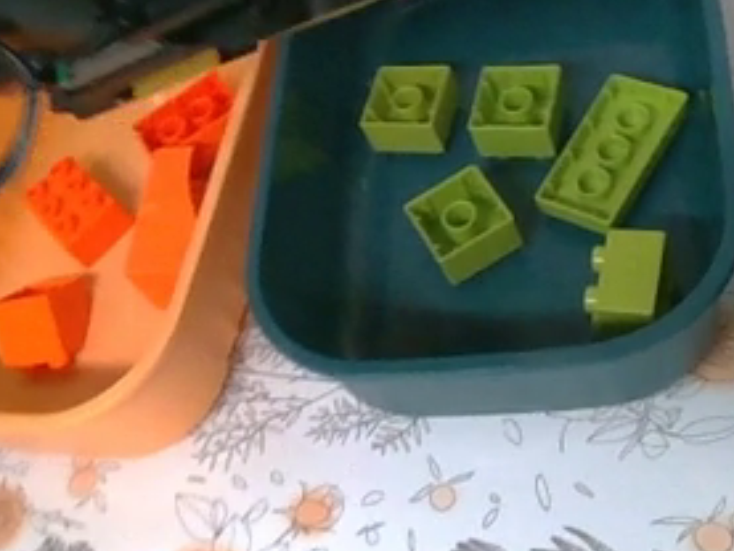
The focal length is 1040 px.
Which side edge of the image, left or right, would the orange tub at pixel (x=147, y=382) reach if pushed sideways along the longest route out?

right

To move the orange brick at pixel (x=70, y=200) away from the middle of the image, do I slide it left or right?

left

